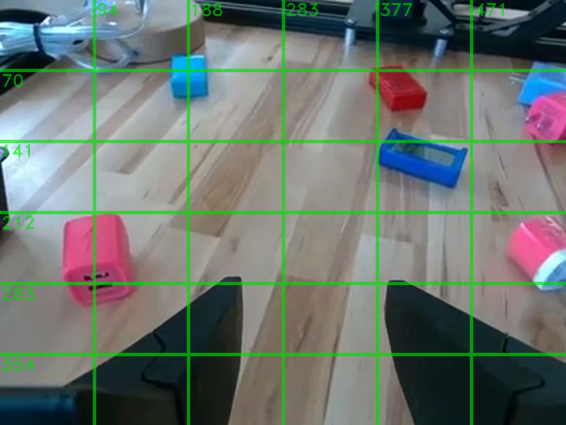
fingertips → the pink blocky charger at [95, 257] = 16.1 centimeters
